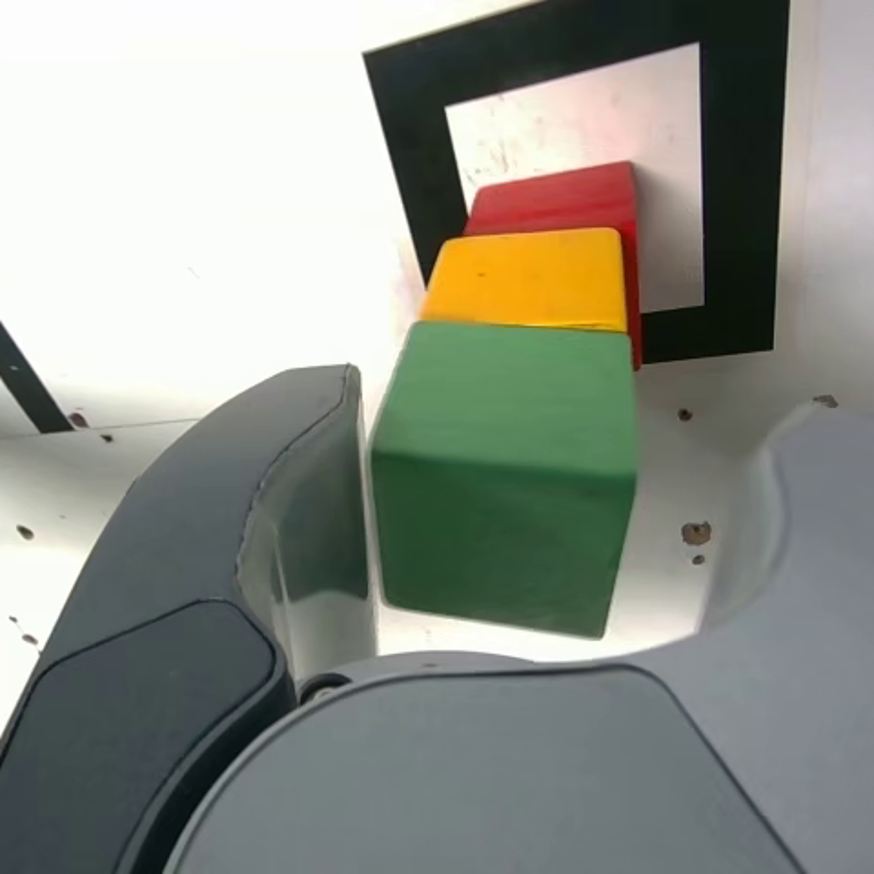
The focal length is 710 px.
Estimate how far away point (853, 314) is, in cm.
19.5
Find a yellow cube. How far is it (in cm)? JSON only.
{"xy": [554, 277], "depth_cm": 14.2}
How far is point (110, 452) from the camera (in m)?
0.31
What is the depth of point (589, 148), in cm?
18.5
